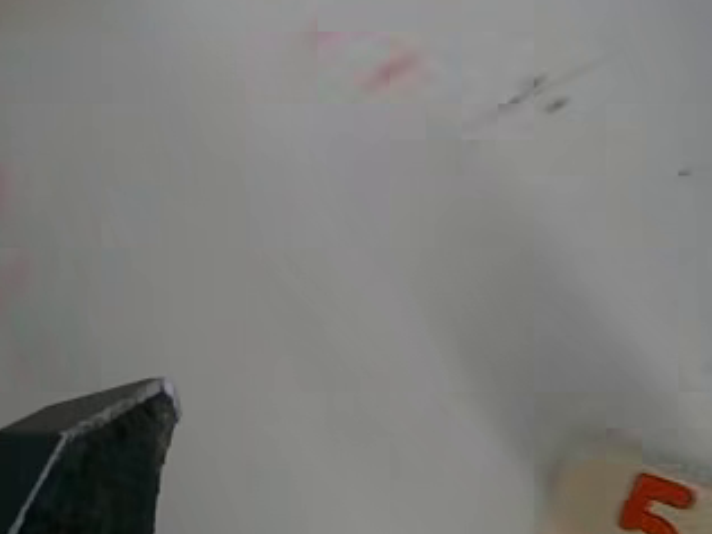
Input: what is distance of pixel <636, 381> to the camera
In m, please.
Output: ~0.168 m.
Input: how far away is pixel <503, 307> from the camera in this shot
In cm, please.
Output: ~17.6 cm.
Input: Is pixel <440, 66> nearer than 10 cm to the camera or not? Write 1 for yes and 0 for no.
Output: 0
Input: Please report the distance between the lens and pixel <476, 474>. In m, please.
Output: ~0.166 m.
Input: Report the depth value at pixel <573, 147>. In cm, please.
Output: ~18.6 cm.
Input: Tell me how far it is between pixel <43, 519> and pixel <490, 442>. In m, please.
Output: ~0.114 m.
